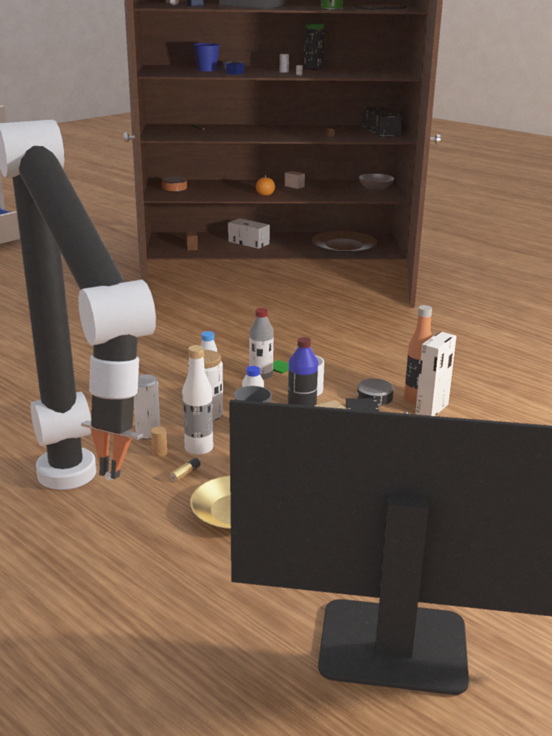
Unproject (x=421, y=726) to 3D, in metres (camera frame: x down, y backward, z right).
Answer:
(0.493, -1.190, 0.200)

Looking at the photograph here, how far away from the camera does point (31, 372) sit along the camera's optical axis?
214.4cm

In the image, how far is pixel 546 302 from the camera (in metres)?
2.616

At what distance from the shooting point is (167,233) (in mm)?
3160

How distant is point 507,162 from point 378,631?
3511 mm

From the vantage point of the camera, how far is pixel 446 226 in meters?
3.313

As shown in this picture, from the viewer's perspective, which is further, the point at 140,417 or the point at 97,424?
the point at 140,417

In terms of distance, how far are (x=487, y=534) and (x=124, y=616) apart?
58.5 cm

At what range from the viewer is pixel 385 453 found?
1.174 m

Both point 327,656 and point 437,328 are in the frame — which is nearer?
point 327,656

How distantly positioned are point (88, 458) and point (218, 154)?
1642mm

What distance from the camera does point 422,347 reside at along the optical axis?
1907 millimetres

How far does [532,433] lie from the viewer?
1.129m

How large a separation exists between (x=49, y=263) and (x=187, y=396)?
0.402m

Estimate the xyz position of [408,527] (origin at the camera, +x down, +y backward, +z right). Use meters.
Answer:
(0.219, -1.189, 0.182)

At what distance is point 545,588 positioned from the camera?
4.045 ft

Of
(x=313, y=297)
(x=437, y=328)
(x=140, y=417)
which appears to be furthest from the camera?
(x=313, y=297)
